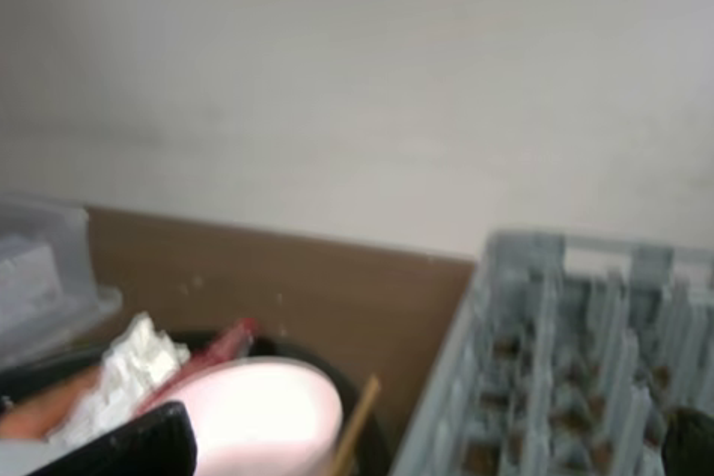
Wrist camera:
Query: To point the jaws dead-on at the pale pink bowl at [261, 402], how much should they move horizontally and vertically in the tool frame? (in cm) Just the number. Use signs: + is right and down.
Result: (-11.5, 17.1)
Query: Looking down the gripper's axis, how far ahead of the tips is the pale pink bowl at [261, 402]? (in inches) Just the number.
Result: 7.7
